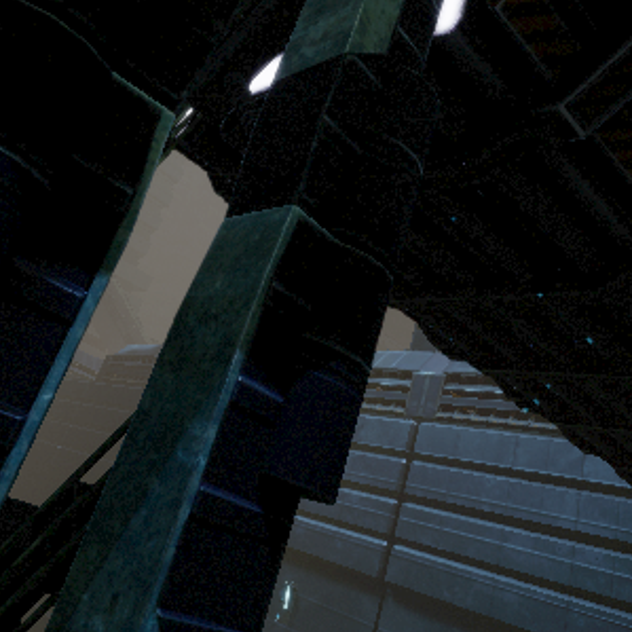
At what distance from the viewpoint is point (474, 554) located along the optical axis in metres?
15.1

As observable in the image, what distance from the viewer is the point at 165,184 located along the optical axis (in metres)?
70.3

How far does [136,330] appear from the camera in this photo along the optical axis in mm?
53891

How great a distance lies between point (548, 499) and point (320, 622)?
639 cm

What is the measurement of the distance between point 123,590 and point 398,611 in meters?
15.7

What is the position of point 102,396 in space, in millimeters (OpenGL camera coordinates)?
(-8950, -3070, -29048)

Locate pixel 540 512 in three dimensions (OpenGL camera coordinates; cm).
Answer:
(444, -373, -1451)

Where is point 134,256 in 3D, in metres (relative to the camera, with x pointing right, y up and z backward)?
(-18.44, 6.45, -67.89)

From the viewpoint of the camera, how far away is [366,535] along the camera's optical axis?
17.3 meters

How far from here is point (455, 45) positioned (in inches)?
106

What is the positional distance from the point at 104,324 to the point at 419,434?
138 feet

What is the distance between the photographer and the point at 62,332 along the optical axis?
4.39 ft

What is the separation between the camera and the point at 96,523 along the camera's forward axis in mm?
1722

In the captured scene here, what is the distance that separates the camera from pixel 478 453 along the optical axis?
52.4 ft

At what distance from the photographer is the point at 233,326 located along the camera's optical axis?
168cm

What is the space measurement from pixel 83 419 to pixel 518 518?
2006 centimetres
